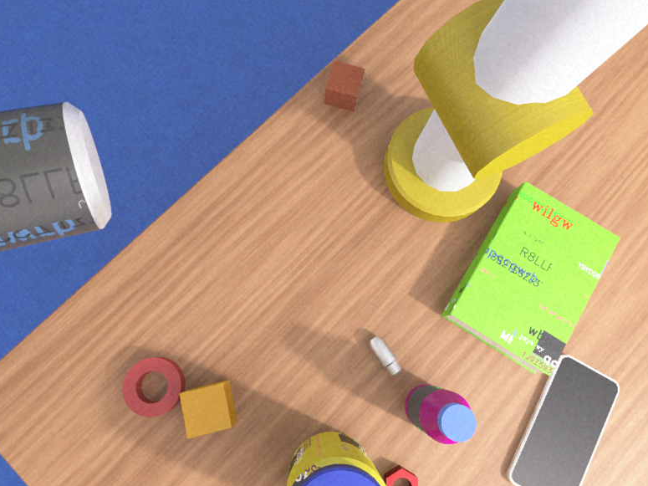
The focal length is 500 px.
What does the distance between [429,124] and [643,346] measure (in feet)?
1.147

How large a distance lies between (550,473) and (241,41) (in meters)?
1.296

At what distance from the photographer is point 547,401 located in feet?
1.727

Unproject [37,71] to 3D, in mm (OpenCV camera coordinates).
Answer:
(-787, -471, 1365)

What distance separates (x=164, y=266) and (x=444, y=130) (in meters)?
0.327

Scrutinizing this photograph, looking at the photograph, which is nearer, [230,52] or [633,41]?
[633,41]

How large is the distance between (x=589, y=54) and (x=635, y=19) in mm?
32

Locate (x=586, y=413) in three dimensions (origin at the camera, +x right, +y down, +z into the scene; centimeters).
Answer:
(27.9, 18.1, 52.6)

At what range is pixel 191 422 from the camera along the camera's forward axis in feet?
1.558

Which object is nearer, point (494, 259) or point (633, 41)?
point (494, 259)

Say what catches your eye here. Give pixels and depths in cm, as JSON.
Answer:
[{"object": "bottle", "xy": [440, 414], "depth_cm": 42.6}, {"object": "phone", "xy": [563, 429], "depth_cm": 52.1}, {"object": "plug", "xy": [385, 355], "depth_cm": 51.9}, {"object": "block", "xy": [344, 85], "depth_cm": 55.9}]

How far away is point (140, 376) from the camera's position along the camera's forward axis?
0.504m

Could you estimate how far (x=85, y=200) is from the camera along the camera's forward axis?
0.619 feet

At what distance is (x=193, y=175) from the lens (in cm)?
132.3

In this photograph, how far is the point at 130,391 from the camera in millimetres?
501

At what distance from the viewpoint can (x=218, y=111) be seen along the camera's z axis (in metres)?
1.363

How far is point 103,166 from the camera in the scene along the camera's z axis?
51.90 inches

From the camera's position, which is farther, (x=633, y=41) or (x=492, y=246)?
(x=633, y=41)
